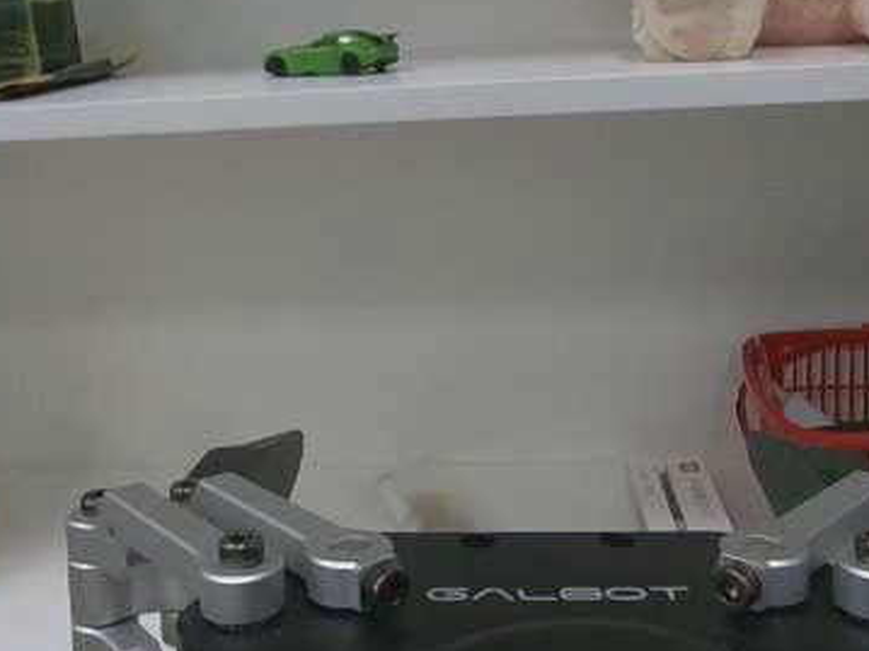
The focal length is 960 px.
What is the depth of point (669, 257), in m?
0.741
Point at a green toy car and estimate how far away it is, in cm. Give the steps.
Pixel: (342, 54)
Edge pixels: (266, 57), (397, 50)
Size in the image = √((397 - 266)² + (57 - 50)²) = 131 px
Actual size ≈ 7.9 cm
Distance from the camera = focal length × actual size / size in the image = 960 × 7.9 / 131 = 57.9 cm
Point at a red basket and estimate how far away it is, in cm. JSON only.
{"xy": [858, 373], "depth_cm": 74.2}
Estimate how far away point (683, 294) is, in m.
0.748
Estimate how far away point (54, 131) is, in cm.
50.4
